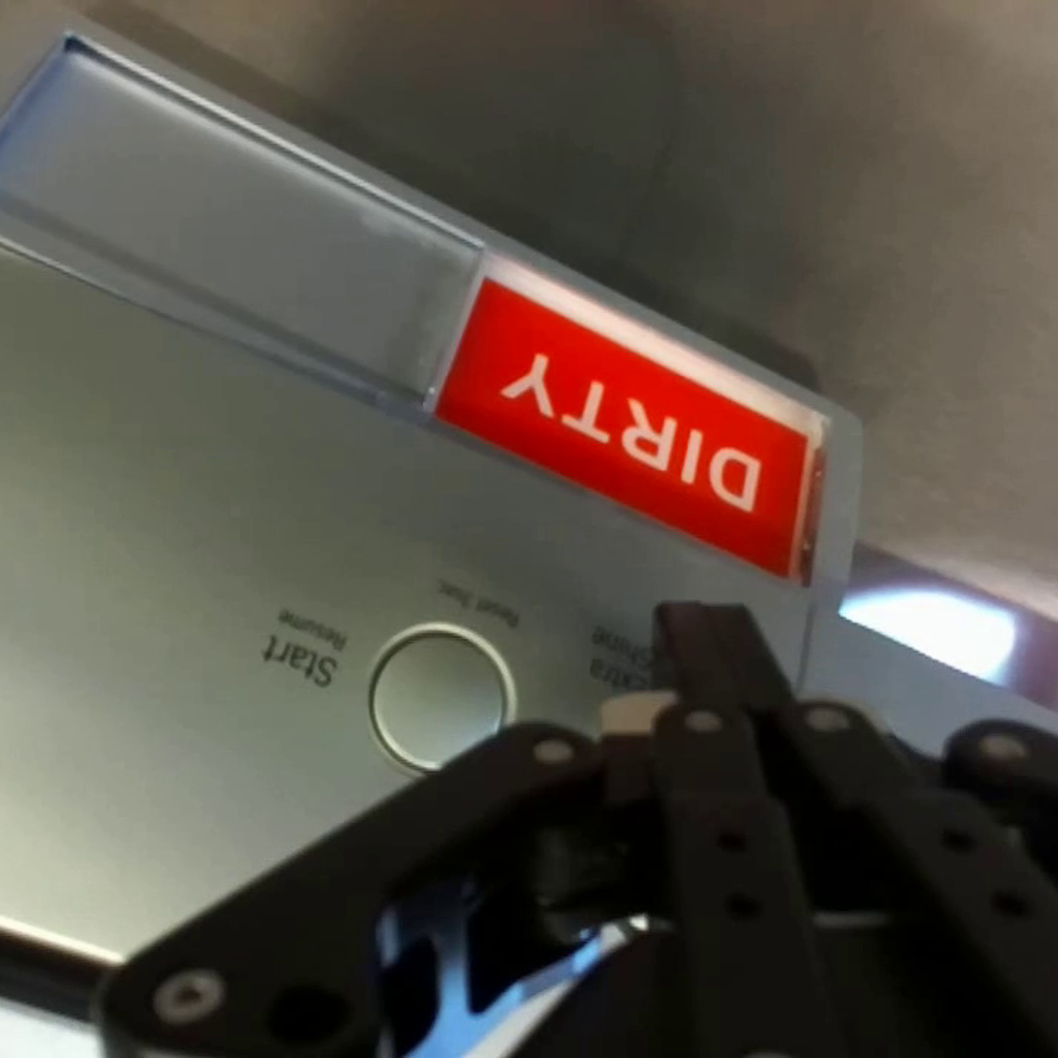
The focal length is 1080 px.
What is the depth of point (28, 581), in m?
0.152
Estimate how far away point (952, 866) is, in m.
0.094
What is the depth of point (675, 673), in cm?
14.7
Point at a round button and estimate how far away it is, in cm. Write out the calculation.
Pixel: (440, 685)
Edge pixels: (375, 727), (496, 654)
Size in the image = sqrt((496 - 375)**2 + (727 - 654)**2) = 141 px
Actual size ~ 2.2 cm
Depth = focal length * actual size / size in the image = 1080 * 2.2 / 141 = 16.9 cm
